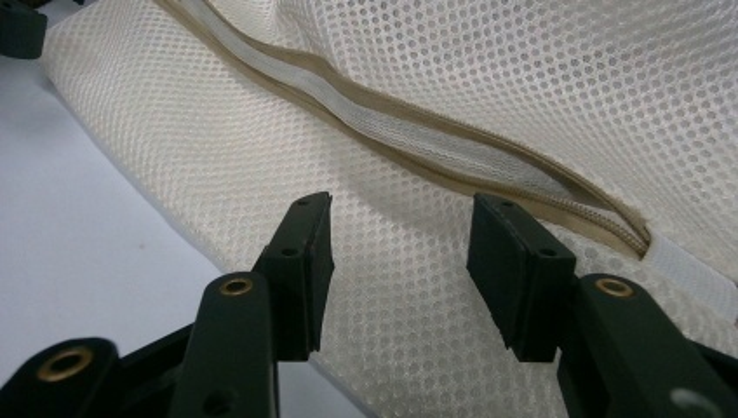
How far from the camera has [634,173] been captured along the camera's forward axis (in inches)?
4.72

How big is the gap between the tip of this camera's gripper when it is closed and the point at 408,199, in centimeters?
1.9

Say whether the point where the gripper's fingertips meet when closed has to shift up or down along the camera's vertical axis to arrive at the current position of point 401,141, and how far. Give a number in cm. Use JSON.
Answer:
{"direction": "up", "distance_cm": 2.9}

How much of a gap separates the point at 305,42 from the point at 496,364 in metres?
0.126

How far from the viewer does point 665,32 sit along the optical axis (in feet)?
0.384

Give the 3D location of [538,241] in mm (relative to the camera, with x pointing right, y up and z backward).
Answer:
(33, -6, -73)

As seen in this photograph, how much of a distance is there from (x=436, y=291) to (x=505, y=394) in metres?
0.029

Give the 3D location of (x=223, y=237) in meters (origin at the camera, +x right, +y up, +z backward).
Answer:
(-0.050, -0.010, -0.130)

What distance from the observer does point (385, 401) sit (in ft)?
0.327

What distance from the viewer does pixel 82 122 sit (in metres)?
0.171

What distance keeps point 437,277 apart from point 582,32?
94mm

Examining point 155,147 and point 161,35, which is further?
point 161,35

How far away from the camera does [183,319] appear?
118 mm

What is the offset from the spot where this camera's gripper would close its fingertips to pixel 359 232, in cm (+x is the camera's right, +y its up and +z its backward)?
(-1.2, -0.1, -1.4)

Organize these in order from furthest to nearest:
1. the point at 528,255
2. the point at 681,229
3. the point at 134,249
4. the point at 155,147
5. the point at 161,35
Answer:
1. the point at 161,35
2. the point at 155,147
3. the point at 134,249
4. the point at 681,229
5. the point at 528,255

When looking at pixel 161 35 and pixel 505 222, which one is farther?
pixel 161 35

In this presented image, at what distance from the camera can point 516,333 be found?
7.3 centimetres

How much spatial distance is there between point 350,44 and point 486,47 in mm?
47

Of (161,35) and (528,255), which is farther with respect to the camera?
(161,35)

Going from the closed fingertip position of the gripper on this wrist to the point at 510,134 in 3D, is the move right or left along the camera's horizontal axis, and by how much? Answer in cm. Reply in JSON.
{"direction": "right", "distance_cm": 3.4}

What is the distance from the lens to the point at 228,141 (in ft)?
0.505

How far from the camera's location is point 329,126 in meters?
0.147

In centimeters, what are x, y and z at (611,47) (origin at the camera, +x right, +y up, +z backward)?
(7.9, 5.2, -12.2)

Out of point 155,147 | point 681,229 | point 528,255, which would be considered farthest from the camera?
point 155,147

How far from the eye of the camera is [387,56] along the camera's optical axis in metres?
0.131

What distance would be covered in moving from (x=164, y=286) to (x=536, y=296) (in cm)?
11.3

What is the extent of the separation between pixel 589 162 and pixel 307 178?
92 millimetres
